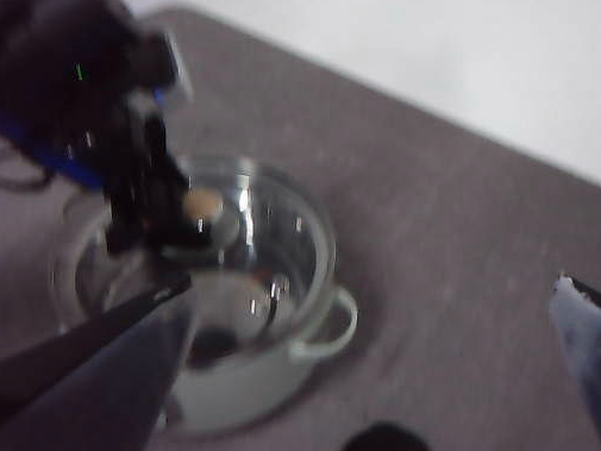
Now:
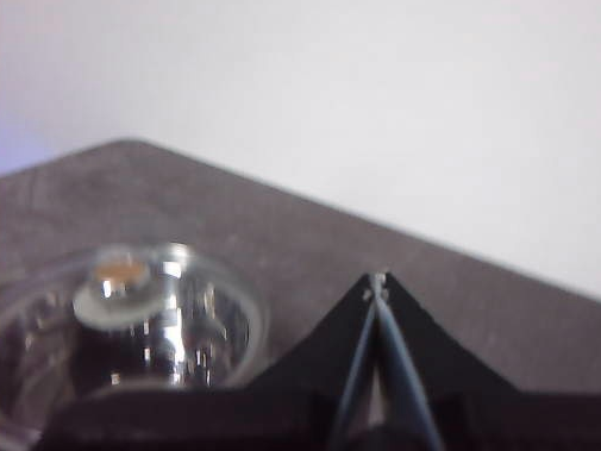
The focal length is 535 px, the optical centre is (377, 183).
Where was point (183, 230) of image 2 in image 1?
[241, 117]
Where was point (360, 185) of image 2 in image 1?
[418, 72]
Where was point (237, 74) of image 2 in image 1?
out of view
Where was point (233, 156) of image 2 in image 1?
[285, 31]
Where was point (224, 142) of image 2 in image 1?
[275, 15]
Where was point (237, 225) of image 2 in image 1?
[293, 113]
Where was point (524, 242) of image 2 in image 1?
[588, 144]
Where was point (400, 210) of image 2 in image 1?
[459, 101]
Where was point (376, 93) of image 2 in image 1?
out of view
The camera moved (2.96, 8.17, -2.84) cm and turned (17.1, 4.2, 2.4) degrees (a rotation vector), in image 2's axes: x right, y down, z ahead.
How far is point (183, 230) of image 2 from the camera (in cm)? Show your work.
Match in image 1: (241, 117)
Lens distortion: small
Without the rotation = (241, 117) rotated by (-17.1, -4.2, -2.4) degrees = (197, 285)
Disparity in y = 285 - 230 = 55 px
Pixels from centre = 285 - 183 = 102 px
Depth = (focal length * move down - pixels from centre * move ahead) / disparity = (535 * 8.17 - 102 * (-2.84)) / 55 = (4370.95 - (-289.68)) / 55 = 4660.63 / 55 = 84.7 cm
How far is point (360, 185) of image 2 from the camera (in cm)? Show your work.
Match in image 1: (418, 72)
Lens distortion: small
Without the rotation = (418, 72) rotated by (-17.1, -4.2, -2.4) degrees = (377, 233)
Disparity in y = 233 - 185 = 48 px
Pixels from centre = 233 - 183 = 50 px
Depth = (focal length * move down - pixels from centre * move ahead) / disparity = (535 * 8.17 - 50 * (-2.84)) / 48 = (4370.95 - (-142)) / 48 = 4512.95 / 48 = 94.0 cm
